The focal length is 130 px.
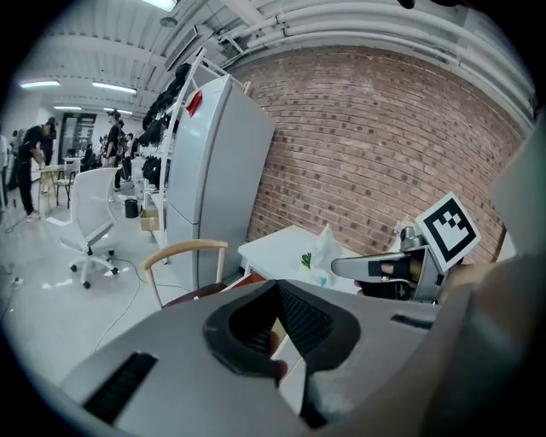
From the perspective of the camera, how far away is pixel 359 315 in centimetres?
5.0

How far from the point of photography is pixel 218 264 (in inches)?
25.09

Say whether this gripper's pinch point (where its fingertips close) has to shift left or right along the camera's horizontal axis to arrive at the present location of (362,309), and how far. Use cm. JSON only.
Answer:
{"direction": "right", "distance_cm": 4.1}

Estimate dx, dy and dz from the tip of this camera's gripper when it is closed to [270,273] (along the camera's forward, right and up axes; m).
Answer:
(0.318, -0.021, -0.140)

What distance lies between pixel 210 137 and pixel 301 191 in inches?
28.06

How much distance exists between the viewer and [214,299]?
0.07 meters

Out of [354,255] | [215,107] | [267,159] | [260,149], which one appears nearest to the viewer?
[215,107]

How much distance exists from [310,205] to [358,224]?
36.8 cm

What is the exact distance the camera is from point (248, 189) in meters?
1.00

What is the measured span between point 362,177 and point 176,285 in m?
1.72

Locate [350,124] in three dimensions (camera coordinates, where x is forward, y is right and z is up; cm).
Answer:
(72.5, 54.1, 67.5)

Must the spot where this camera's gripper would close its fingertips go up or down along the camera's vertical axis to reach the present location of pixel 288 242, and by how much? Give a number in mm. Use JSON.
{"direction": "down", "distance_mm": 82}

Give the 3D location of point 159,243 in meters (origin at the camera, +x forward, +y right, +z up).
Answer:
(1.070, -1.193, -0.267)

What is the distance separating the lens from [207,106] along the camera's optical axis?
52.9 centimetres

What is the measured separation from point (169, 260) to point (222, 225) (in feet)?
2.59

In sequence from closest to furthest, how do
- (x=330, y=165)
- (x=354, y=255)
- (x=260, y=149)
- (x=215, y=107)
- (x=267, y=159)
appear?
(x=215, y=107), (x=354, y=255), (x=330, y=165), (x=260, y=149), (x=267, y=159)

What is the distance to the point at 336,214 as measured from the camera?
0.86m

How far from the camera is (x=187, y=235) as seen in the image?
0.73 meters

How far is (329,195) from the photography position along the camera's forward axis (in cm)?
87.6

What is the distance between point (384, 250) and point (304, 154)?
90.7 cm

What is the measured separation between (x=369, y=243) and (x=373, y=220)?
0.16 metres

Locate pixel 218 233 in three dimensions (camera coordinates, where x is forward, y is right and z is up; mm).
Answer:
(904, -411, -113)

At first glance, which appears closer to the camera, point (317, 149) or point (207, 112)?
point (207, 112)

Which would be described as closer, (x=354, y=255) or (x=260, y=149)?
(x=354, y=255)

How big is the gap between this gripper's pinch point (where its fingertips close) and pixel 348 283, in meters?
0.51

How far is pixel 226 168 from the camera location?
29.17 inches
